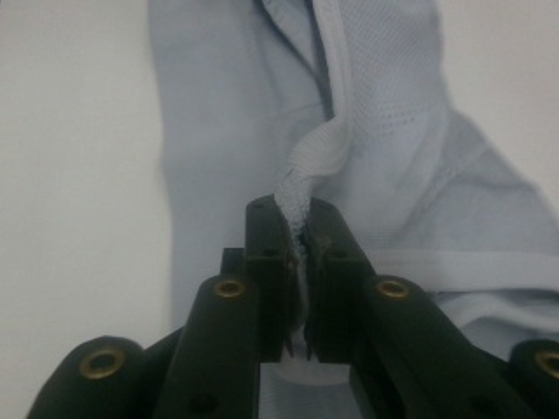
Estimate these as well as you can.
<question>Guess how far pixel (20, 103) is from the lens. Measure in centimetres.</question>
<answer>The depth is 19 centimetres.</answer>
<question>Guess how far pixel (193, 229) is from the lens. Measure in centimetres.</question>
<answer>The depth is 18 centimetres.</answer>
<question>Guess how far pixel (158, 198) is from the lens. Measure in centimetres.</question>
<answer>The depth is 18 centimetres.</answer>
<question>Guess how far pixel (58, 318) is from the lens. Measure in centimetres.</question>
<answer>The depth is 15 centimetres.</answer>
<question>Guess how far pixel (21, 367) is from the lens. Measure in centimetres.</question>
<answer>The depth is 14 centimetres.</answer>
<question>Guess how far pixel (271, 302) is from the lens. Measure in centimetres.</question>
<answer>The depth is 8 centimetres.</answer>
